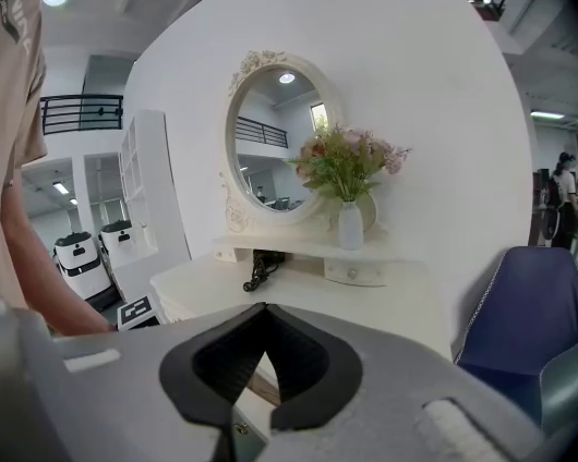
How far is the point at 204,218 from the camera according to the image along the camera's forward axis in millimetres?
945

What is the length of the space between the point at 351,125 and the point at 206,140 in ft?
2.382

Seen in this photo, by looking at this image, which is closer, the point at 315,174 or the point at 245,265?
the point at 315,174

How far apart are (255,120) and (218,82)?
1.168ft

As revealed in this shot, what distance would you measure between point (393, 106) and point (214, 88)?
813mm

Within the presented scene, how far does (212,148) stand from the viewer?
2.443 feet

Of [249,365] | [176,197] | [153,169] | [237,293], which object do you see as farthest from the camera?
[176,197]

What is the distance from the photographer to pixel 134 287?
0.828 meters

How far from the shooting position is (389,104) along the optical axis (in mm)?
366

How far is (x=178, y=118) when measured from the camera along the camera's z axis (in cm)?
84.4

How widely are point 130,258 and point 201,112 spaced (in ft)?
3.809

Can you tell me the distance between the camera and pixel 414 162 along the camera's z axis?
0.388 metres

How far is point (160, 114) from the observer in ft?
2.977

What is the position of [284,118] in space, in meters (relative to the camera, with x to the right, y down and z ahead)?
(-0.009, -0.412, 0.533)

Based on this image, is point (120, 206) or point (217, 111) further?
point (120, 206)

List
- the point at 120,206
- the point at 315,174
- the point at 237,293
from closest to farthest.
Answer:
1. the point at 315,174
2. the point at 237,293
3. the point at 120,206

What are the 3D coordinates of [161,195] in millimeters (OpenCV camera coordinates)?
(-940, -265, 1002)

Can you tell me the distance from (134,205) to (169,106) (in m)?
1.036

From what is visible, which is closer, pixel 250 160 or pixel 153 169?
pixel 250 160

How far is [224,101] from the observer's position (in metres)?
0.590

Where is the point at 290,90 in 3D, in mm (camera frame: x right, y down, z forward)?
(19, -493, 479)

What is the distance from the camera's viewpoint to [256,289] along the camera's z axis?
46.2 cm

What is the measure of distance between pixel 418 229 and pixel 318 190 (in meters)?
0.318
